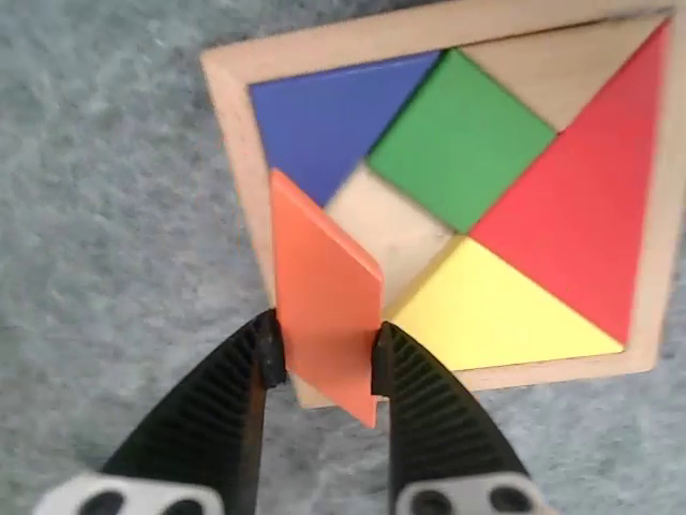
- Estimate the distance that separates the spot at pixel <185, 133> and the blue triangle at <323, 118>. Give it in inches. Use a full sentence.
- A straight line from the spot at pixel <185, 133> to the blue triangle at <323, 118> would be 1.6 inches long.
- What's the z-distance of the blue triangle at <323, 118> from the camera, in inches? Use a full sentence.
- From the lens, the blue triangle at <323, 118> is about 5.2 inches away.
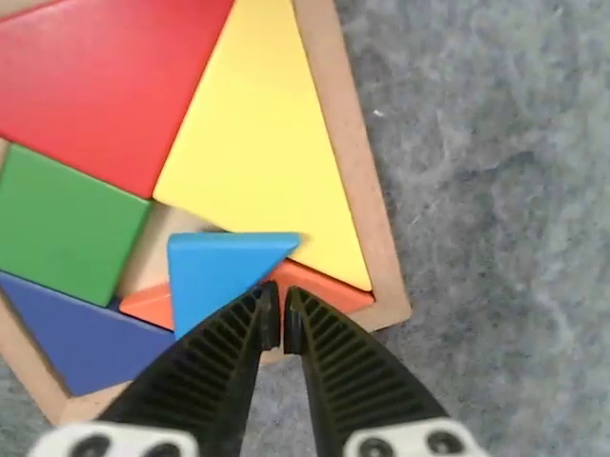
- Estimate the distance that separates the small blue triangle at <214, 271> and the red triangle at <106, 77>. Give it in inches. Use a full sentence.
- A straight line from the small blue triangle at <214, 271> to the red triangle at <106, 77> would be 2.4 inches long.
- What's the z-distance of the red triangle at <106, 77> from the camera, in inches? Use a full sentence.
- From the lens, the red triangle at <106, 77> is about 4.4 inches away.
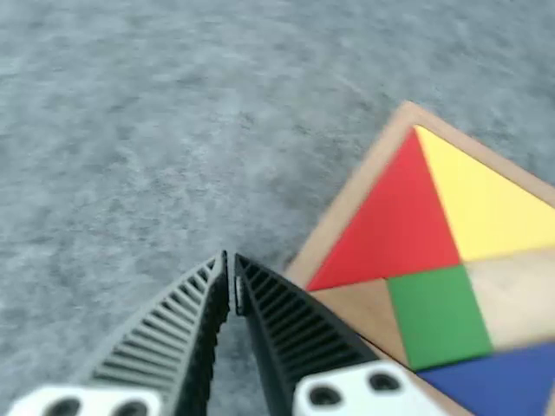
- Estimate the distance that separates the yellow triangle at <480, 203> and the green square at <439, 316>. Give it in inches. Use a full sentence.
- A straight line from the yellow triangle at <480, 203> to the green square at <439, 316> would be 2.2 inches long.
- What's the z-distance of the red triangle at <389, 225> from the camera, in inches? Use a full sentence.
- From the lens, the red triangle at <389, 225> is about 6.6 inches away.
